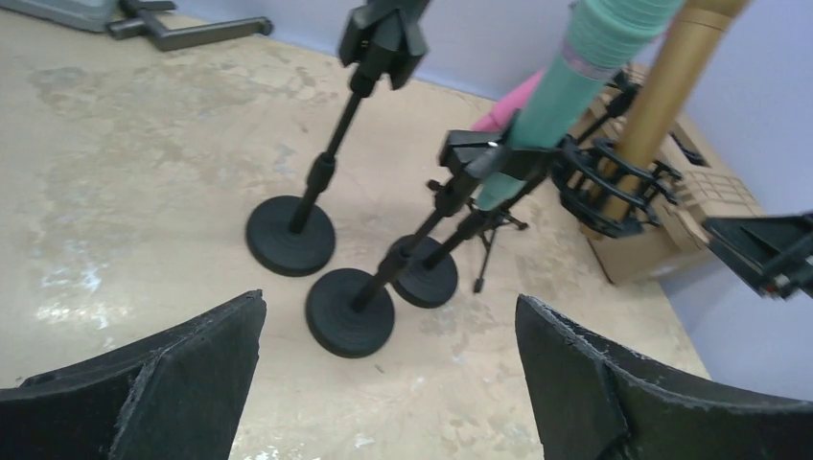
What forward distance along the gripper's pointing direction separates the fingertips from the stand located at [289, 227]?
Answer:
0.255m
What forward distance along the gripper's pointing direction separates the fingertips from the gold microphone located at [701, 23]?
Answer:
0.210m
